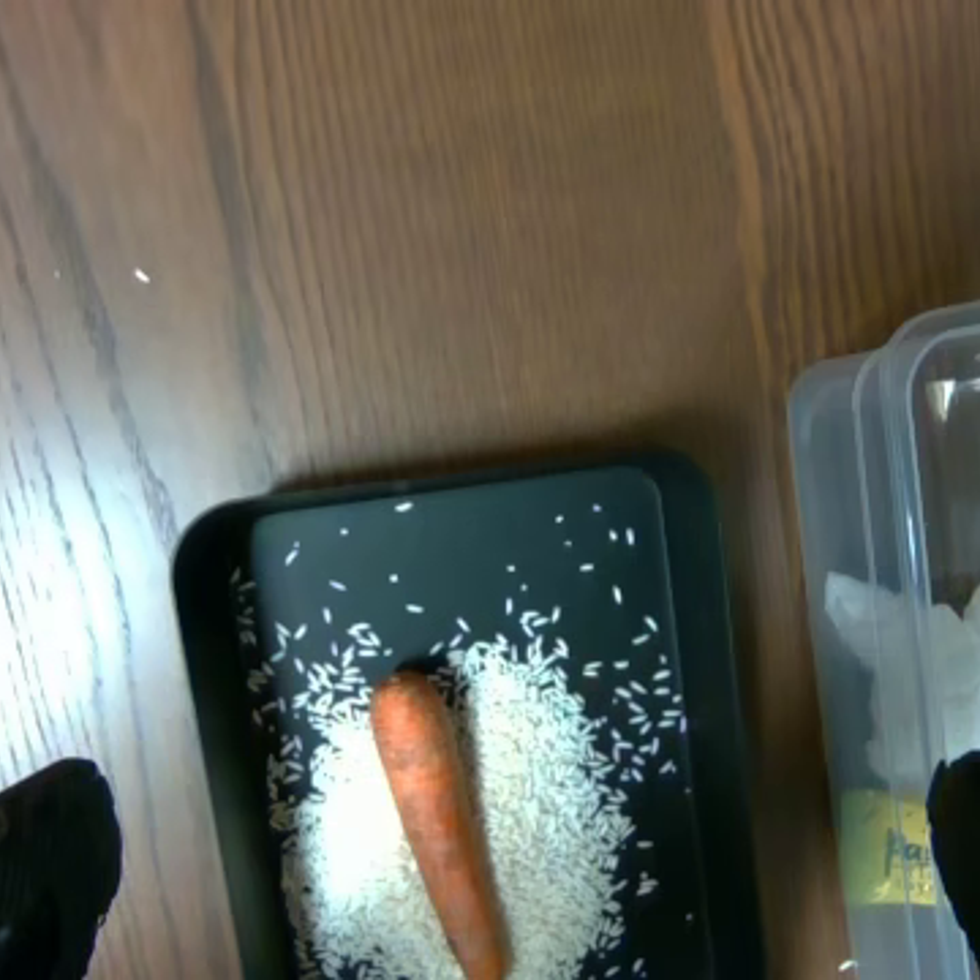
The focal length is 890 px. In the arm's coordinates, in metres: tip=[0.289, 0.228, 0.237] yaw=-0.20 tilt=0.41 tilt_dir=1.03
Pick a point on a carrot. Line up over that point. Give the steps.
Carrot: at (434, 858)
Spot straight below the gripper: (423, 532)
Gap right in the image: about 0.003 m
Gap up in the image: about -0.118 m
Image right, in the arm's axes = (cos(yaw), sin(yaw)) = (cos(-0.20), sin(-0.20)) = (0.980, -0.199)
Image up, in the arm's axes = (-sin(yaw), cos(yaw)) = (0.199, 0.980)
Move = gap right * image right + gap up * image up = 0.003 * (0.980, -0.199) + (-0.118) * (0.199, 0.980) = (-0.021, -0.116) m
New position = tip + move = (0.289, 0.228) + (-0.021, -0.116) = (0.268, 0.112) m
Length of the move = sqrt((-0.021)^2 + (-0.116)^2) = 0.118 m
Lined up to begin with (within 0.02 m)? 0.118 >= 0.02, so no
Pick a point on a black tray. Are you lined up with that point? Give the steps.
Black tray: at (210, 627)
Spot straight below the gripper: (423, 532)
Gap right in the image: about -0.078 m
Gap up in the image: about -0.034 m
Image right, in the arm's axes = (cos(yaw), sin(yaw)) = (cos(-0.20), sin(-0.20)) = (0.980, -0.199)
Image up, in the arm's axes = (-sin(yaw), cos(yaw)) = (0.199, 0.980)
Move = gap right * image right + gap up * image up = -0.078 * (0.980, -0.199) + (-0.034) * (0.199, 0.980) = (-0.083, -0.018) m
New position = tip + move = (0.289, 0.228) + (-0.083, -0.018) = (0.206, 0.210) m
Length of the move = sqrt((-0.083)^2 + (-0.018)^2) = 0.085 m
Lined up (within 0.02 m)? 0.085 >= 0.02, so no
